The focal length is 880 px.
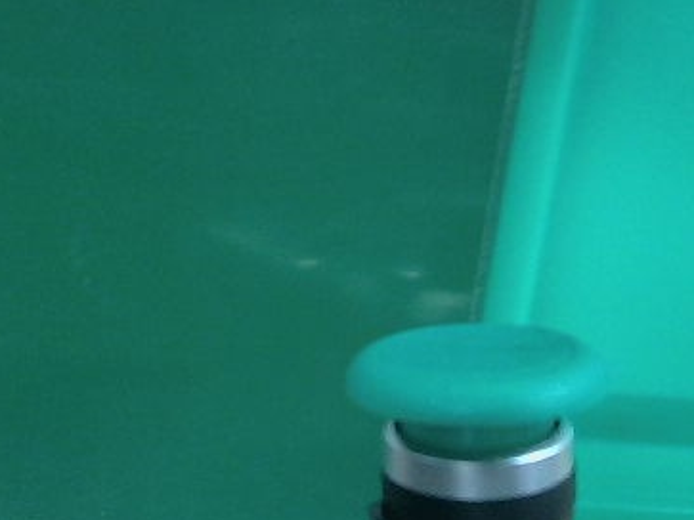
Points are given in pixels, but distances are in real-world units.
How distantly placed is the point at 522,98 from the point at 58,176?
12.1 cm

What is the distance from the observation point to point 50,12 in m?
0.19

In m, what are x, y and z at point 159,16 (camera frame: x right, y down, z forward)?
(-0.039, -0.052, 0.195)

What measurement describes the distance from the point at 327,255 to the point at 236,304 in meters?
0.03

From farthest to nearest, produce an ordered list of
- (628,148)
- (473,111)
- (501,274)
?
(628,148), (501,274), (473,111)

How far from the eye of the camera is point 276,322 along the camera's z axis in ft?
0.70

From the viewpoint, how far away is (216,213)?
0.20 m

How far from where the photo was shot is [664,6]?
0.872 ft

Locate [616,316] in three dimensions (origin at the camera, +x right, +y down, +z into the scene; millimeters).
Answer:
(89, 19, 287)

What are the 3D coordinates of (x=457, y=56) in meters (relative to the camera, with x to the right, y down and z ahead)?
(0.025, -0.045, 0.199)

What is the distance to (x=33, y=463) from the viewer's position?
218 millimetres

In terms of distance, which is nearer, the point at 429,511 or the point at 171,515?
the point at 429,511

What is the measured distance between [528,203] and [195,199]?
9.6 cm

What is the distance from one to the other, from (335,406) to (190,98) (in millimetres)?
80

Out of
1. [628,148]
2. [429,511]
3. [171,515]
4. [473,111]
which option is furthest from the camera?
[628,148]

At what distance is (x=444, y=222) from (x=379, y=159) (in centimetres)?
2.1

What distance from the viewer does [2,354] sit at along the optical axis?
0.21 m

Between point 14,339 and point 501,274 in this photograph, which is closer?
point 14,339

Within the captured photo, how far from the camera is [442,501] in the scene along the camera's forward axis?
5.15 inches

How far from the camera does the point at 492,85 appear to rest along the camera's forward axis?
7.90 inches

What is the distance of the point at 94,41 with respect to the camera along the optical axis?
0.641 ft

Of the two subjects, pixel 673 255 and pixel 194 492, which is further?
pixel 673 255

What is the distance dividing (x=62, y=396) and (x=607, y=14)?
0.19 meters
